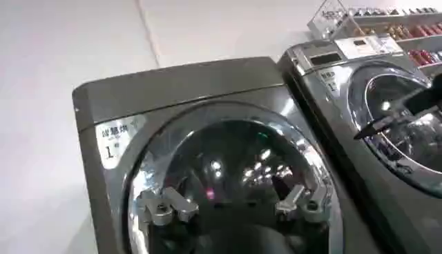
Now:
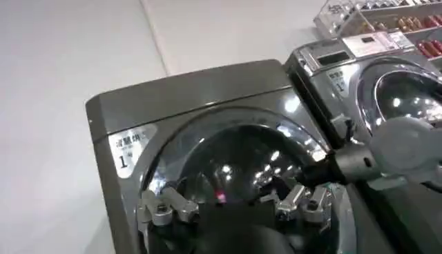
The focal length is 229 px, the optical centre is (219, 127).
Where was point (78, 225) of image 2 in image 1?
[60, 221]
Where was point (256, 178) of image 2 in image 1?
[246, 175]
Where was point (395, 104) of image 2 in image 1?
[384, 108]
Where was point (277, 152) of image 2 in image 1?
[268, 151]
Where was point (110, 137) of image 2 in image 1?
[96, 126]
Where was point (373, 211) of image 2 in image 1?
[360, 210]
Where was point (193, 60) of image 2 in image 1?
[186, 58]
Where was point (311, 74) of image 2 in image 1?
[303, 73]
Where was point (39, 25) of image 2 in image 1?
[27, 14]
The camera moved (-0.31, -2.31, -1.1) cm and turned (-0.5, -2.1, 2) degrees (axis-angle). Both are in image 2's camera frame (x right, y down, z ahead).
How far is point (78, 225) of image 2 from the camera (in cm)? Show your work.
In image 1: (60, 221)
Lens distortion: small
Without the rotation = (60, 221) rotated by (0.5, 2.1, -2) degrees = (76, 222)
Disparity in y = 222 − 225 = -3 px, too small to triangulate
Depth ≈ 125.3 cm
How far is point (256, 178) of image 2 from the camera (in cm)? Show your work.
In image 1: (246, 175)
Lens distortion: small
Without the rotation = (246, 175) rotated by (0.5, 2.1, -2) degrees = (256, 172)
Disparity in y = 172 − 178 = -6 px, too small to triangulate
Depth ≈ 64.2 cm
